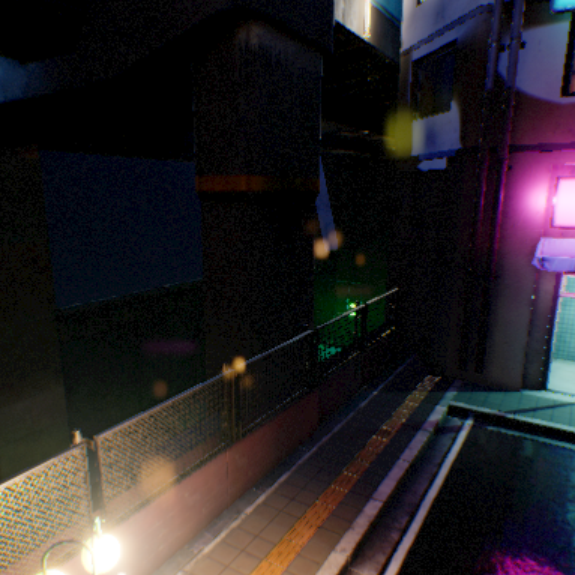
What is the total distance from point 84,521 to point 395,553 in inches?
169

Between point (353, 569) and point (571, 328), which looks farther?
point (571, 328)

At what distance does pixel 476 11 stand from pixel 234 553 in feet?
39.6

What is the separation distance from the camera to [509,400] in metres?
11.4

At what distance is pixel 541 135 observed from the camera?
1098 centimetres

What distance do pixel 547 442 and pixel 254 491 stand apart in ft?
20.6

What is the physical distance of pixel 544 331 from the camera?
1174 cm

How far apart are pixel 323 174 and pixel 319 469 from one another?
37874 mm

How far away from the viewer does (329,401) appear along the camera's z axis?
10.4 metres

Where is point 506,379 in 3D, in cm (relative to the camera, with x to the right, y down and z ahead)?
(547, 234, 1206)

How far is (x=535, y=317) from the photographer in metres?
11.8

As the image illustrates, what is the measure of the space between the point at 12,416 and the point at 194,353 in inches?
404

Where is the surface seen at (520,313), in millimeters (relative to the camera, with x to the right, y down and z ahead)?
(5576, 658, 11688)

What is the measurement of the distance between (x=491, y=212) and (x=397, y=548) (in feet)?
25.7

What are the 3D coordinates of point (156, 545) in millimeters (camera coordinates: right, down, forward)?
(-1670, 3307, 5889)

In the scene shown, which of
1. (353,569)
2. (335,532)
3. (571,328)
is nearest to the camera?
(353,569)

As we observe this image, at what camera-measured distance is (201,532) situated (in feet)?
21.8

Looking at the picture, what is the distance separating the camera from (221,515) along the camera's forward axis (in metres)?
7.01

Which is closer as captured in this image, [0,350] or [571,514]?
[571,514]

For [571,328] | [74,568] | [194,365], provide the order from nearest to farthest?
[74,568]
[571,328]
[194,365]

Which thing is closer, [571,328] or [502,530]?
[502,530]

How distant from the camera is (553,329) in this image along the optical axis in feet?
38.4

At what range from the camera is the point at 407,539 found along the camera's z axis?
6.94 m
